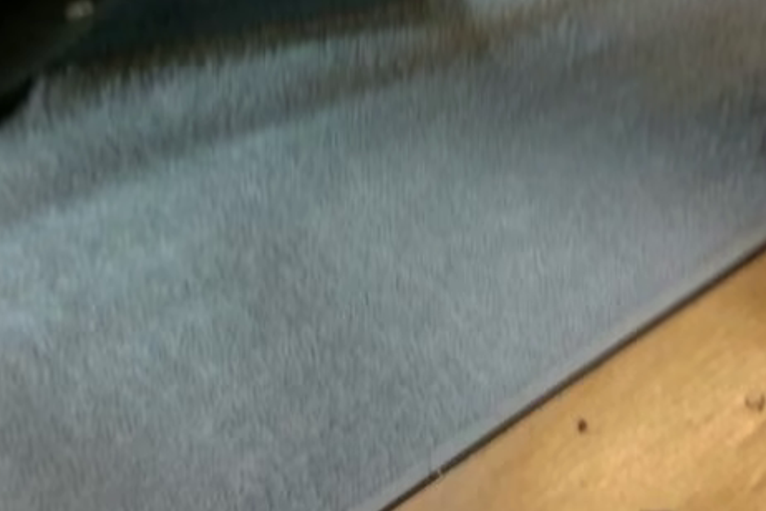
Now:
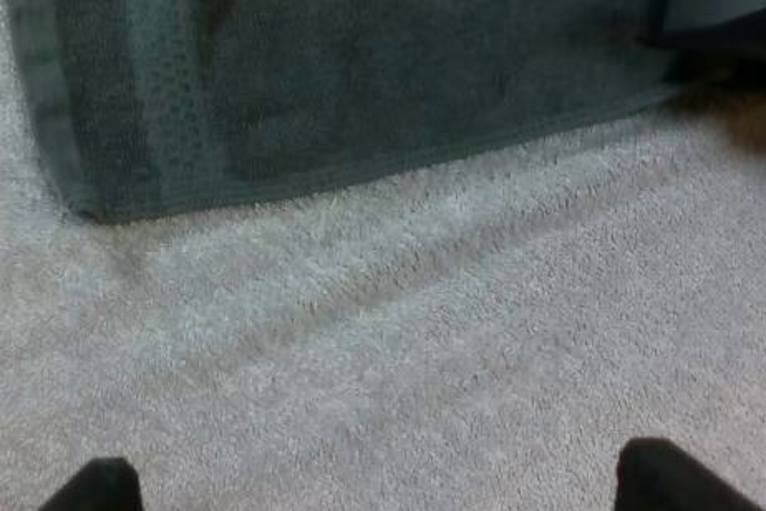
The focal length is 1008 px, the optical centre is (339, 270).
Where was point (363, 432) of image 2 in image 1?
[54, 345]
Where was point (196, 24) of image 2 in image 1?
out of view
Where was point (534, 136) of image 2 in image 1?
[252, 6]
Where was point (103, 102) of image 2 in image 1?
out of view
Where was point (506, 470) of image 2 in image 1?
[220, 380]
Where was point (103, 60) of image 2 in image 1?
out of view
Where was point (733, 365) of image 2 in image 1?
[453, 261]
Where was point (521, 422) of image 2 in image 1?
[236, 327]
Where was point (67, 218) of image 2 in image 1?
out of view
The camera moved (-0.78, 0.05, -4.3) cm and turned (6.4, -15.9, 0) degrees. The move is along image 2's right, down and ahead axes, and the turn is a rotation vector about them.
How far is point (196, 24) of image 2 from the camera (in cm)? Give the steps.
Match in image 1: out of view, so can't triangulate
Depth ~ 39.5 cm
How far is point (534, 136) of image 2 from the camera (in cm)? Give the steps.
Match in image 1: (252, 6)
Lens distortion: small
With the camera's turn undone = (252, 6) rotated by (-6.4, 15.9, 0) degrees = (533, 121)
Shift in y = 121 - 136 = -15 px
Pixels from centre = 121 - 270 = -149 px
Depth = (focal length * move down - pixels from centre * move ahead) / shift = (1008 * 0.05 - (-149) * (-4.3)) / (-15) = (50.4 - 640.7) / (-15) = -590.3 / (-15) = 39.4 cm
